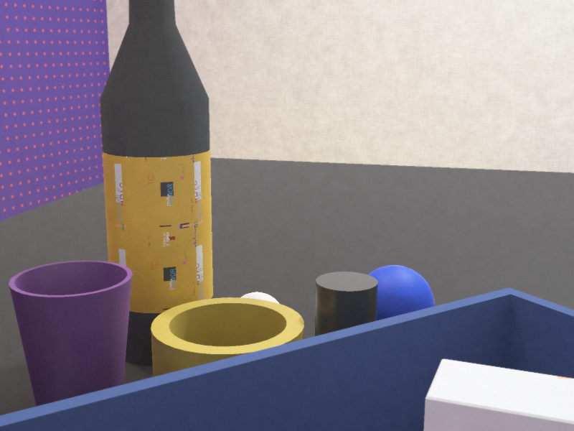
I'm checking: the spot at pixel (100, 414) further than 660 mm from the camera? No.
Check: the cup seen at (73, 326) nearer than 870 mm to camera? Yes.
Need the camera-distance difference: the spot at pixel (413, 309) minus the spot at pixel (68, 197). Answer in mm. About -562 mm.
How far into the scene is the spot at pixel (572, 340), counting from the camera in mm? About 416 mm.
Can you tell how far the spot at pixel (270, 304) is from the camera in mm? About 509 mm.
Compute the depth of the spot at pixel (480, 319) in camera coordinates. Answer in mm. About 439 mm.
